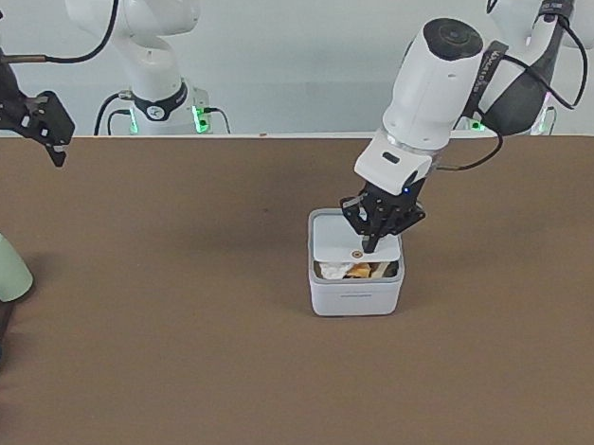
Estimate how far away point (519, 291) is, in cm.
102.8
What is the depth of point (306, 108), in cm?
199.6
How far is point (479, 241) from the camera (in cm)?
109.3
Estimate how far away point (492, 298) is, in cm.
101.8
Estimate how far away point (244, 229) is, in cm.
110.1
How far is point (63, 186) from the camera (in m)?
1.148
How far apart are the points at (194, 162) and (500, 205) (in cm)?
62.6
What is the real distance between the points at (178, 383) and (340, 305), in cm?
28.4
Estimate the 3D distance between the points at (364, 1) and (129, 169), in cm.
89.9
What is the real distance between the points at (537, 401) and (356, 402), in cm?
28.4
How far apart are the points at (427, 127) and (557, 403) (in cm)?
50.7
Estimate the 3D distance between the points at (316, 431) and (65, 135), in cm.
53.4
